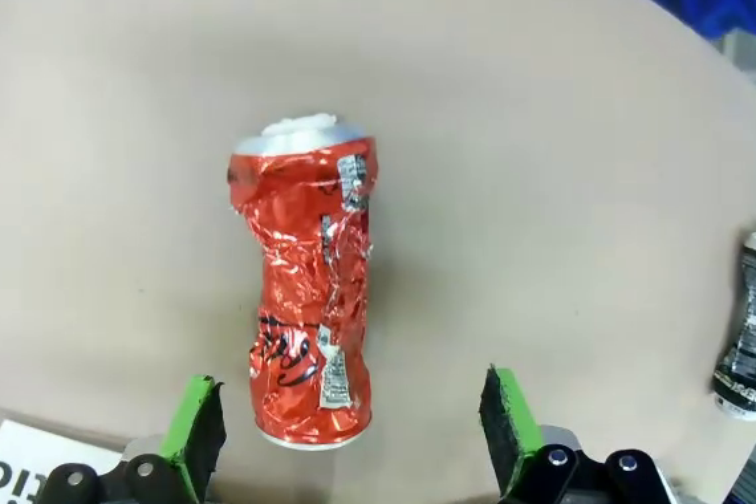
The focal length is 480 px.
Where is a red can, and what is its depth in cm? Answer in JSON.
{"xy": [308, 288], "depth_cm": 17.9}
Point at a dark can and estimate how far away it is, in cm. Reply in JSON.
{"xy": [746, 348], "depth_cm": 25.1}
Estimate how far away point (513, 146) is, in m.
0.218
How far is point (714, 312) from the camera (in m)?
0.269
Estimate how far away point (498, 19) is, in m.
0.203
